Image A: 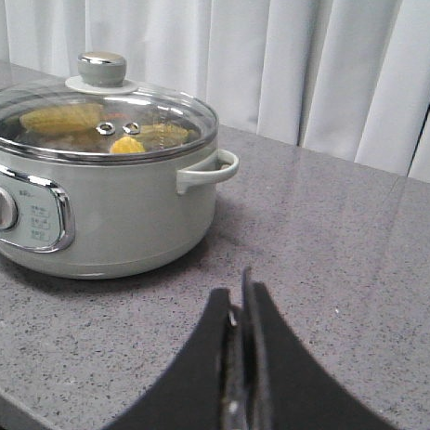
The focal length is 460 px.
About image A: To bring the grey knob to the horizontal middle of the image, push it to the right.
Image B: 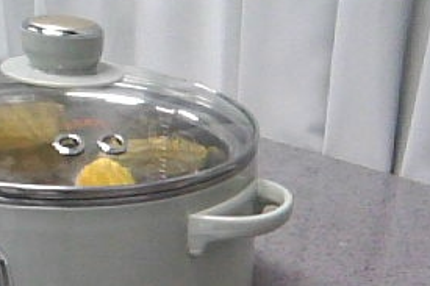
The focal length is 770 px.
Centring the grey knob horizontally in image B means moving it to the right.
